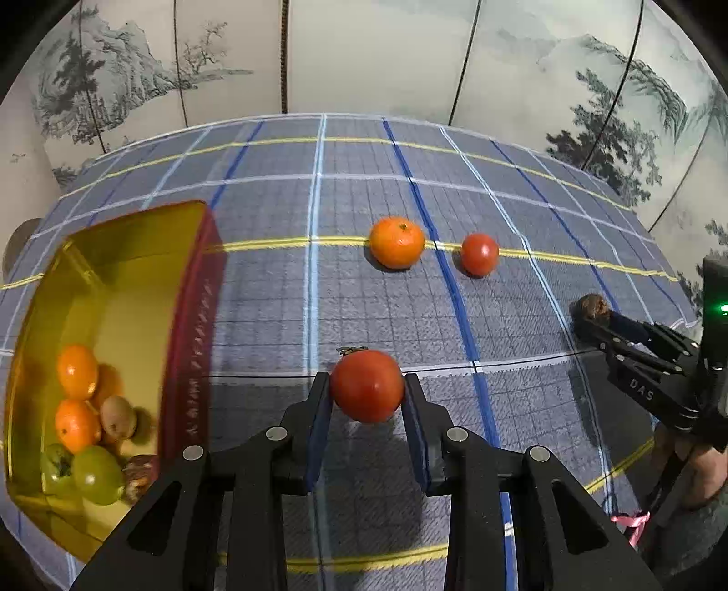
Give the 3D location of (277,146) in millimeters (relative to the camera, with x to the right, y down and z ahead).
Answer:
(-115, -212, 310)

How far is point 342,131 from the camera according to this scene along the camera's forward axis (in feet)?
1.158

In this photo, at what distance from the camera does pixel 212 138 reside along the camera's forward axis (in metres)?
0.329

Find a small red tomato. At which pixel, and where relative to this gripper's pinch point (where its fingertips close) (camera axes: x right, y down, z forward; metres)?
(479,253), offset (0.085, -0.075, 0.062)

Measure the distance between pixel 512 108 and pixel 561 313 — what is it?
0.759 metres

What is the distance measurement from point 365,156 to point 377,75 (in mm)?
516

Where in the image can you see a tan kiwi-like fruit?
(117,416)

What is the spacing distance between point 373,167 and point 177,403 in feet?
0.965

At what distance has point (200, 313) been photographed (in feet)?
0.460

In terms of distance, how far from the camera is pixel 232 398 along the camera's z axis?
0.459 feet

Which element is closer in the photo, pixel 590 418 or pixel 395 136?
pixel 590 418

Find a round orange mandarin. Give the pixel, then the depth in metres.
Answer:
(397, 242), 0.183 metres

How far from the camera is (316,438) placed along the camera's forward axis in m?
0.081

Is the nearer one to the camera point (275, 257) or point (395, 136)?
point (275, 257)

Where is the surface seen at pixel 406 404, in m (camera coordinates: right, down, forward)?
(0.016, 0.037, 0.101)

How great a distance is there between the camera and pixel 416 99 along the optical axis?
0.626 metres

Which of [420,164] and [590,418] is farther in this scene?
[420,164]

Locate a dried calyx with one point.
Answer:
[351, 351]

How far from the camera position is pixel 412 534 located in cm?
10.8

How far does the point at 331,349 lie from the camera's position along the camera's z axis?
16.4cm

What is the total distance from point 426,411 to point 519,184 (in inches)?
14.73
